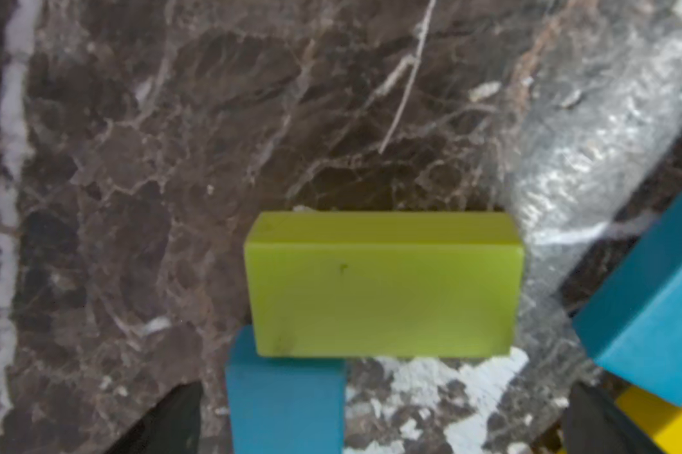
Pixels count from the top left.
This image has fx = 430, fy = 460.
<question>Whats the length of the lime-green block near 360,283
In centimeters, please. Leave out the unit.</question>
<answer>5.9</answer>
<question>For the lime-green block near 360,283, is its width over 6.7 cm? Write 1 for yes and 0 for no.</question>
<answer>0</answer>
<question>Depth estimate for the lime-green block near 360,283, please. In centimeters, please. Leave out the unit.</question>
<answer>9.5</answer>
